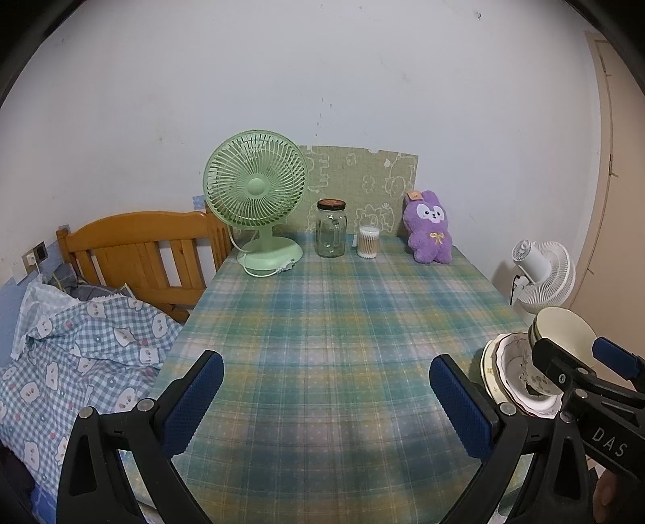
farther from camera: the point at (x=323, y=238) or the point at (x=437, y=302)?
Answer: The point at (x=323, y=238).
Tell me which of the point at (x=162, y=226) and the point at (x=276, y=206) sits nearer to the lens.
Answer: The point at (x=276, y=206).
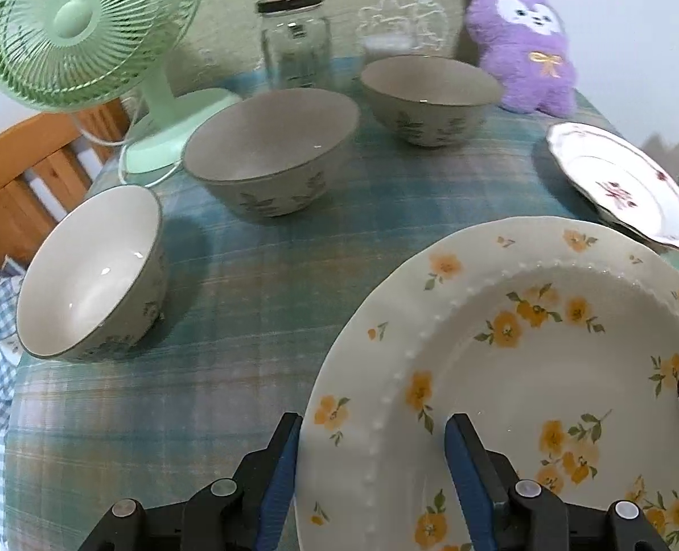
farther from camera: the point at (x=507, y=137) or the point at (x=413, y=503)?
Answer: The point at (x=507, y=137).
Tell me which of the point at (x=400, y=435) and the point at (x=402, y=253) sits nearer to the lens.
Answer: The point at (x=400, y=435).
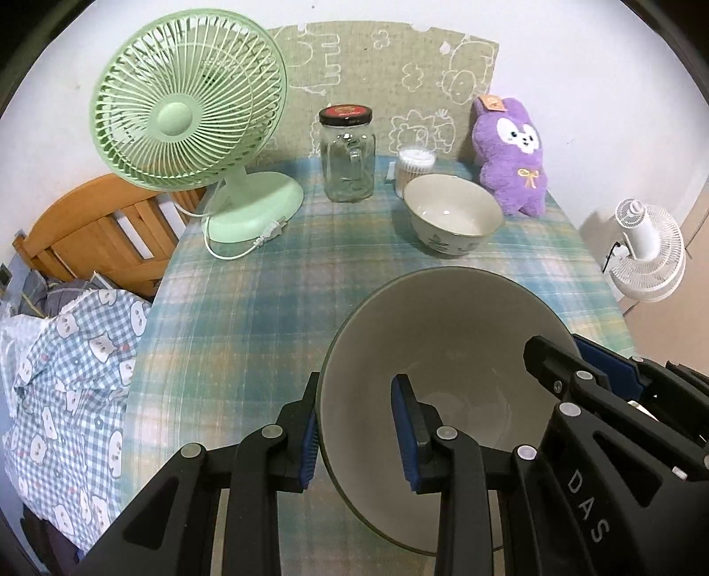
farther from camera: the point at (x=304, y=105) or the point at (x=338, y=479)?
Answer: The point at (x=304, y=105).
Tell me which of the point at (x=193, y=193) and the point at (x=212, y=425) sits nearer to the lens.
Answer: The point at (x=212, y=425).
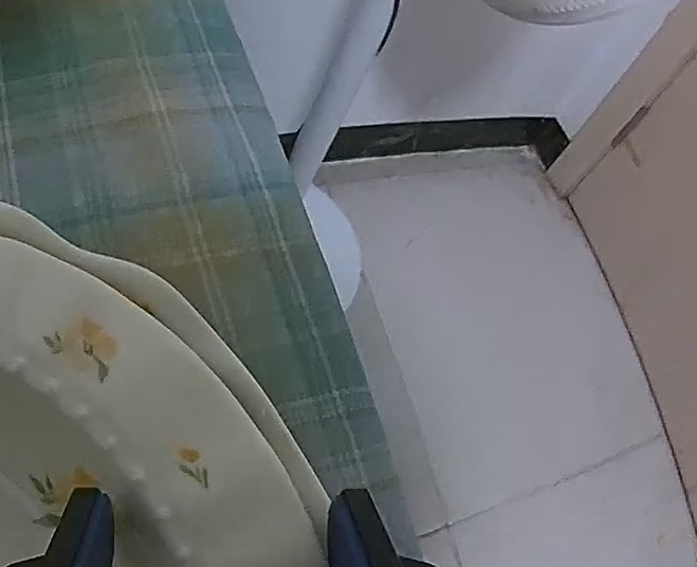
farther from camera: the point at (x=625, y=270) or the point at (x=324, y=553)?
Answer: The point at (x=625, y=270).
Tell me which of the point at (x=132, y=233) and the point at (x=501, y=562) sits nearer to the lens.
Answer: The point at (x=132, y=233).
